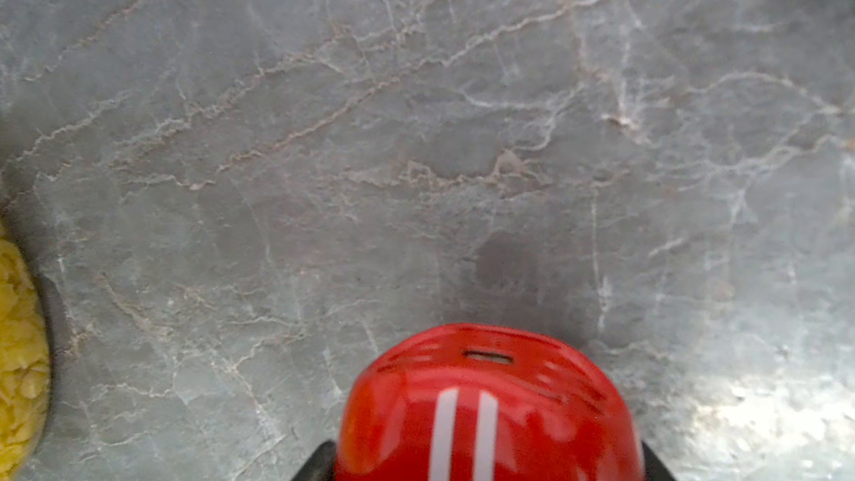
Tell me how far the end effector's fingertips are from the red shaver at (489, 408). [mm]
~34 millimeters.
